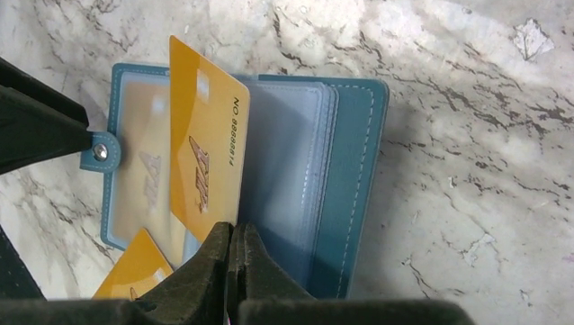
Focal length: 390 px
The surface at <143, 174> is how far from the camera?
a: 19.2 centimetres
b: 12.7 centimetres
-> a
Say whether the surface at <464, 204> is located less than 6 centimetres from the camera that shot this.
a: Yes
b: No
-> b
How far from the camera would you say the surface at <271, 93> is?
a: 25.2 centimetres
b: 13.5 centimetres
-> b
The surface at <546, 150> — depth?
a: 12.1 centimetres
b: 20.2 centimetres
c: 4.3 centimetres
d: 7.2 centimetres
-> a
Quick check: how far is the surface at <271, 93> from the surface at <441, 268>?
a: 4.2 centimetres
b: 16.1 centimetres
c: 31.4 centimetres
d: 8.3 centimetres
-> d
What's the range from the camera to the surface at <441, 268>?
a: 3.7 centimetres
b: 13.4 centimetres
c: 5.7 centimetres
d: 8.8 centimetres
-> b
